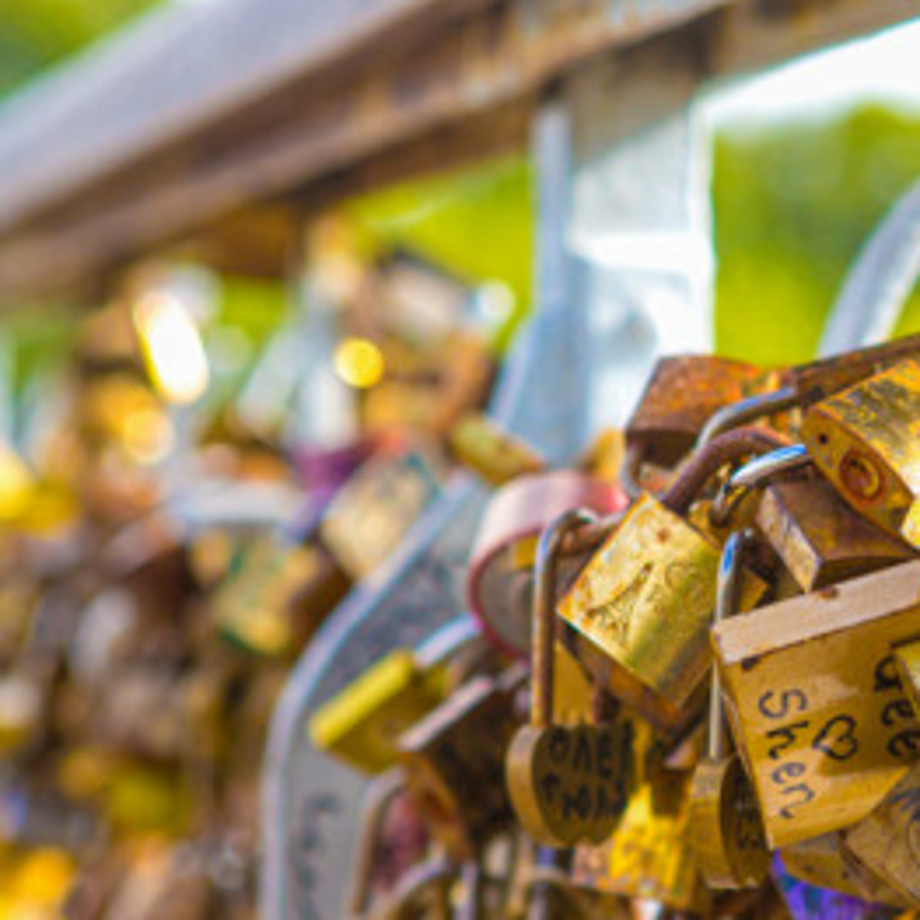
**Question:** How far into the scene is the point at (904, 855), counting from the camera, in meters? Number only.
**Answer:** 0.703

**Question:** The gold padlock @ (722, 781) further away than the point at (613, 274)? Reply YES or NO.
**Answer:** NO

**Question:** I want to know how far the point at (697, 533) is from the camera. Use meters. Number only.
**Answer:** 0.752

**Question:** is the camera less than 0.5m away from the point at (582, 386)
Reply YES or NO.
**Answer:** NO

